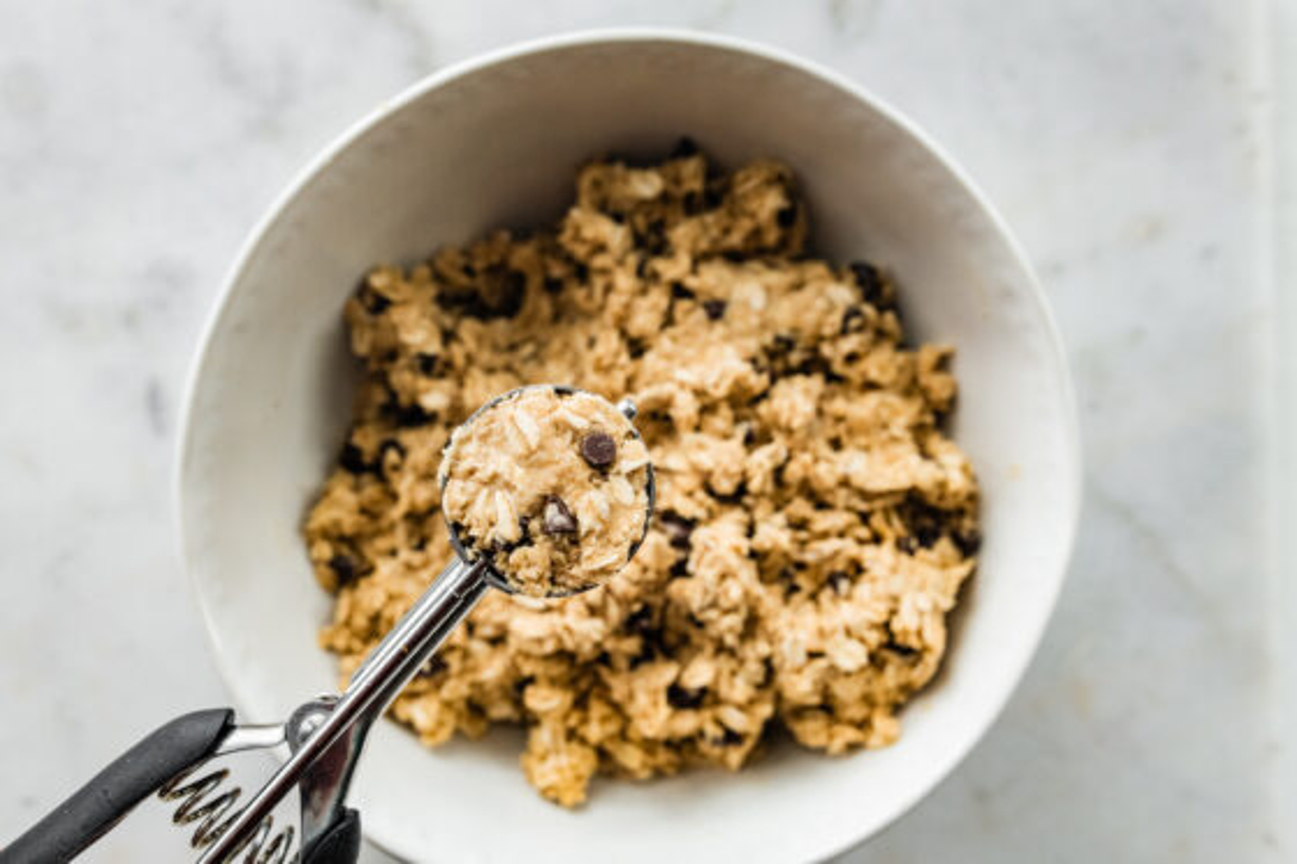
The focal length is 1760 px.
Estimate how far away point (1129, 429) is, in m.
0.504
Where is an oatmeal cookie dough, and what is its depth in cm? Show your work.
Location: (737, 466)
Endpoints: (353, 346), (955, 601)
Size in the image = √((955 - 353)² + (601 - 346)²) = 654 px
True size ≈ 16.9 cm
Depth = focal length · true size / size in the image = 1760 · 16.9 / 654 = 45.5 cm
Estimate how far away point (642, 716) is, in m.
0.447
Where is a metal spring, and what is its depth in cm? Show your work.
Location: (223, 814)
Endpoints: (167, 781), (295, 862)
Size in the image = √((295 - 167)² + (862 - 781)²) = 151 px
True size ≈ 3.4 cm
Depth = focal length · true size / size in the image = 1760 · 3.4 / 151 = 39.6 cm
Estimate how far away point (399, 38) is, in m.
0.494
